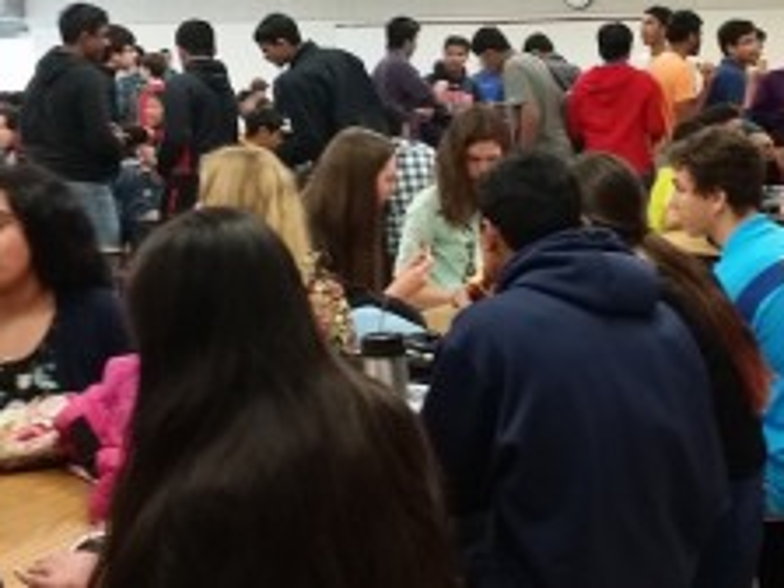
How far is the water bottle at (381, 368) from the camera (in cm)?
222.9
